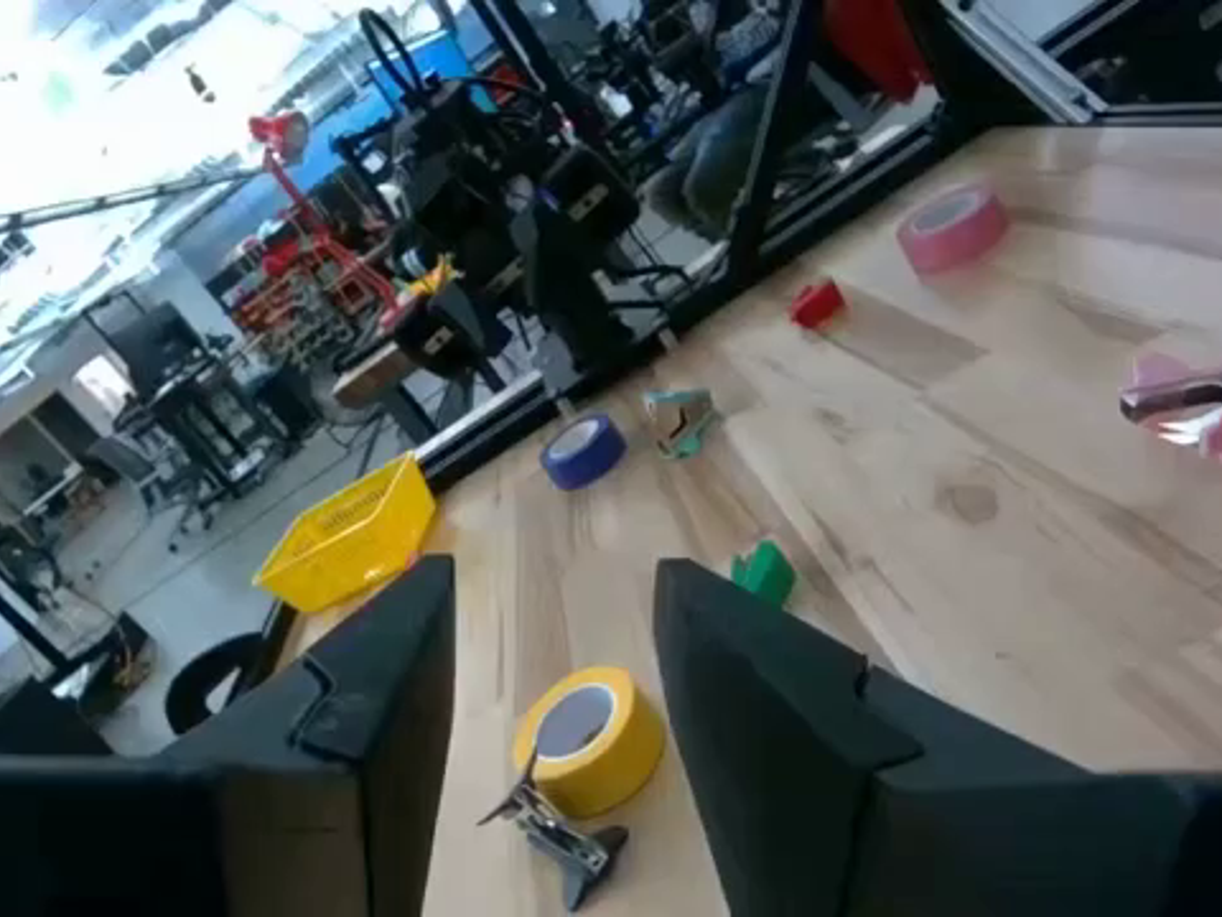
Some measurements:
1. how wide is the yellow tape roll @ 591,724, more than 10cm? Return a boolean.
false
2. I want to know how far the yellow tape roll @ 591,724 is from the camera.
about 350mm
